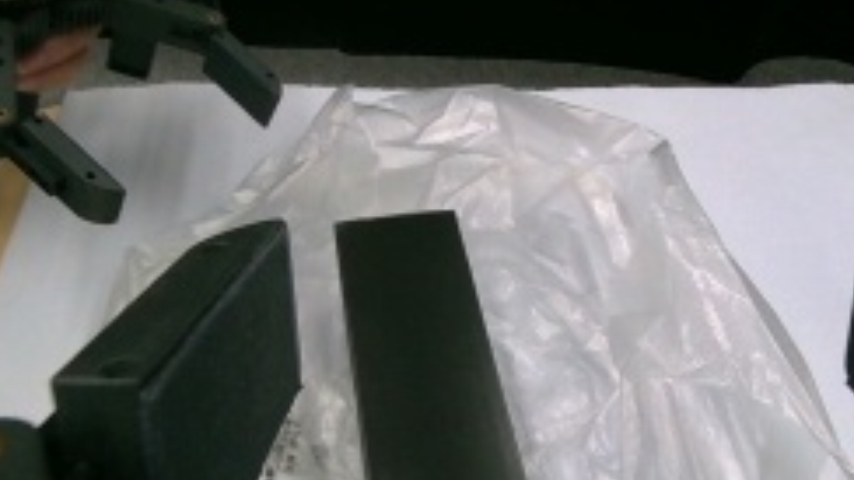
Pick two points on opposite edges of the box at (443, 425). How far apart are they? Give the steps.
Physical size ~ 4.6 cm
Endpoints: (361, 437), (506, 416)
Size in the image = sqrt((506 - 361)**2 + (437 - 416)**2) = 147 px
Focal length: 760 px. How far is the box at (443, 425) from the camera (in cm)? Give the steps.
Depth = focal length * physical size / size in the image = 760 * 4.6 / 147 = 23.8 cm
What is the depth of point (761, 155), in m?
0.45
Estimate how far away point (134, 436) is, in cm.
6.2
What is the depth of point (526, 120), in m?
0.32
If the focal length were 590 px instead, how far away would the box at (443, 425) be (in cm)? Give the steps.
Depth = focal length * physical size / size in the image = 590 * 4.6 / 147 = 18.5 cm
